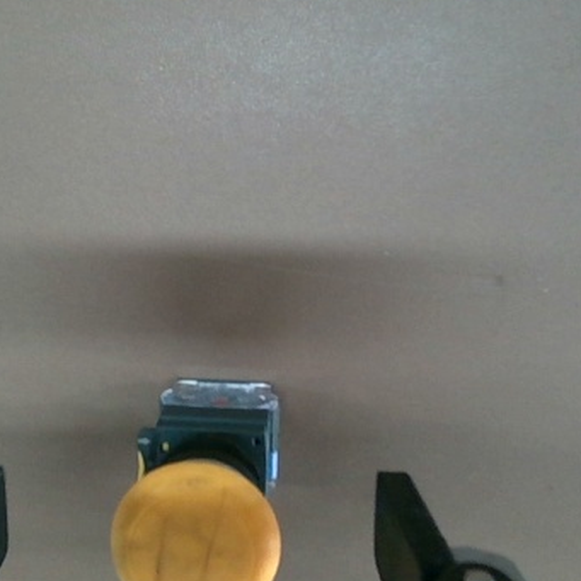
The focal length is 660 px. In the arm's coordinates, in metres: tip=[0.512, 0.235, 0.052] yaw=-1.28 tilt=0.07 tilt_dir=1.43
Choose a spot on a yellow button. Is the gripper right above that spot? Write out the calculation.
Yellow button: pixel (198, 539)
Where the gripper would land: (197, 489)
Error right in the picture ≈ 0.002 m
Error up in the picture ≈ -0.004 m
Picture right, in the arm's axes = (cos(yaw), sin(yaw)) = (cos(-1.28), sin(-1.28)) = (0.287, -0.958)
Picture up, in the arm's axes = (-sin(yaw), cos(yaw)) = (0.958, 0.287)
Move = error right * picture right + error up * picture up = 0.002 * (0.287, -0.958) + (-0.004) * (0.958, 0.287) = (-0.003, -0.003) m
Target = tip + move = (0.512, 0.235) + (-0.003, -0.003) = (0.509, 0.232) m
Length of the move = sqrt((-0.003)^2 + (-0.003)^2) = 0.004 m
Lined up (within 0.02 m)? 0.004 < 0.02, so yes
